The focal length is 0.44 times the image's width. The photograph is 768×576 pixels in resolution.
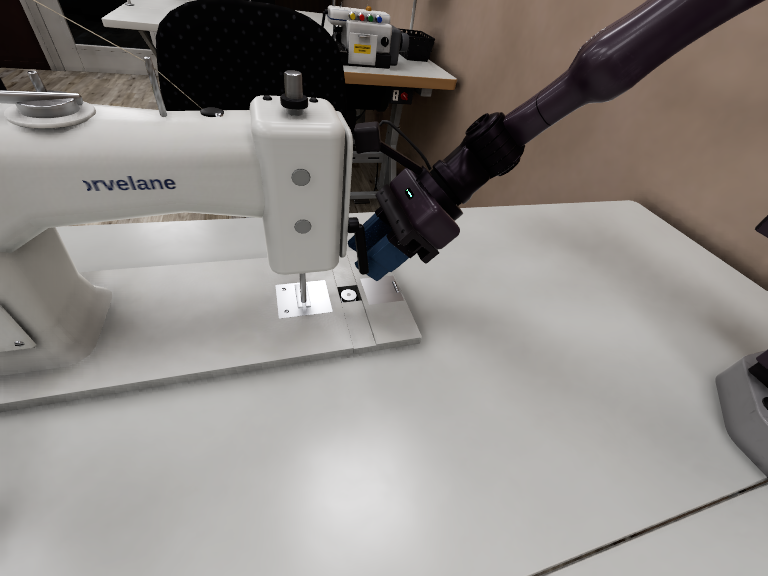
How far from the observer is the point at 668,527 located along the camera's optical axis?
326 mm

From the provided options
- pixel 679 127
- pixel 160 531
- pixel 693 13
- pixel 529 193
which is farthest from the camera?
pixel 529 193

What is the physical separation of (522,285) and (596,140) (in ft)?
2.16

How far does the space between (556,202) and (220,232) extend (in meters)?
0.98

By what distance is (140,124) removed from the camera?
263 mm

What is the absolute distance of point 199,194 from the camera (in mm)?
292

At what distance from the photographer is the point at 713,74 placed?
0.69 meters

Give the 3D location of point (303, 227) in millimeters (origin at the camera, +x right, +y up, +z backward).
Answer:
(-76, 57, -333)

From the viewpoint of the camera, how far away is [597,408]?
0.41 meters

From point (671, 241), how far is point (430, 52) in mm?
1457

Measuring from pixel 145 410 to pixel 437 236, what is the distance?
339 millimetres

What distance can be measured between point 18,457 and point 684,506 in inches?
24.08

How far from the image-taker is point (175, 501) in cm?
29.3

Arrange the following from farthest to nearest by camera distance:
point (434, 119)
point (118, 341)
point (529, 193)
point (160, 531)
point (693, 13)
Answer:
point (434, 119) > point (529, 193) > point (118, 341) > point (160, 531) > point (693, 13)

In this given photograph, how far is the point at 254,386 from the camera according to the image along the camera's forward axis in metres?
0.38

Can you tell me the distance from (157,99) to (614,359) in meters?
0.57

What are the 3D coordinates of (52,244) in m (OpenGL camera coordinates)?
(-0.320, 0.042, -0.338)

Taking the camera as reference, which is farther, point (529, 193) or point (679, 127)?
point (529, 193)

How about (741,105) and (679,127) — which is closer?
(741,105)

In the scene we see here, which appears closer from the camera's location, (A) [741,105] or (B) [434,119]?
(A) [741,105]

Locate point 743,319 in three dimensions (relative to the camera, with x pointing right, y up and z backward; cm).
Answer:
(57.8, -5.1, -56.4)

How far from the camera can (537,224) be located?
27.61 inches

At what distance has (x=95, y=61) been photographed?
327.3cm
